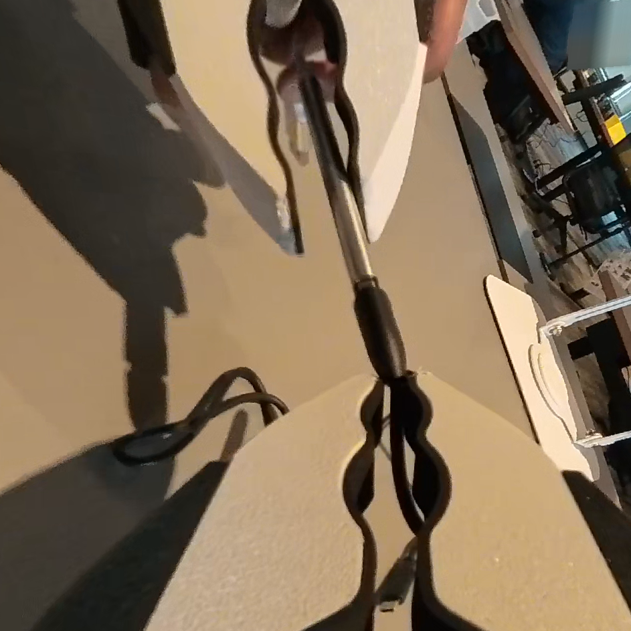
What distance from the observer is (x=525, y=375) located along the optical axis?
1.630 feet

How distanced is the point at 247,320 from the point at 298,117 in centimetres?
13.8

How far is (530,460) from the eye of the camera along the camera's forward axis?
0.091m

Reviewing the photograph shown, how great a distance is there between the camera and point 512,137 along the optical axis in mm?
3461

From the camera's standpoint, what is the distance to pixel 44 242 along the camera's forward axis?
206 mm

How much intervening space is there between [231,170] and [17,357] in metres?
0.086

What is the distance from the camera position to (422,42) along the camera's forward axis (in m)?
0.167

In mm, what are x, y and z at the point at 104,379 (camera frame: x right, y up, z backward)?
(-70, -24, -194)

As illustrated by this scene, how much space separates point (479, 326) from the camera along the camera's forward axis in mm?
473

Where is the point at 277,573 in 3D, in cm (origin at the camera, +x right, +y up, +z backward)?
(-0.5, -3.6, -7.1)

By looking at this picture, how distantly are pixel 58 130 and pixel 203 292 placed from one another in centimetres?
7.6

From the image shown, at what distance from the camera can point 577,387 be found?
2.078 ft

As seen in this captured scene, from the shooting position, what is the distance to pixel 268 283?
0.931 ft

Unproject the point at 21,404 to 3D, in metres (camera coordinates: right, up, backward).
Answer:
(-0.085, -0.029, -0.172)

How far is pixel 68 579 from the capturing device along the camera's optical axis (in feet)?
0.507
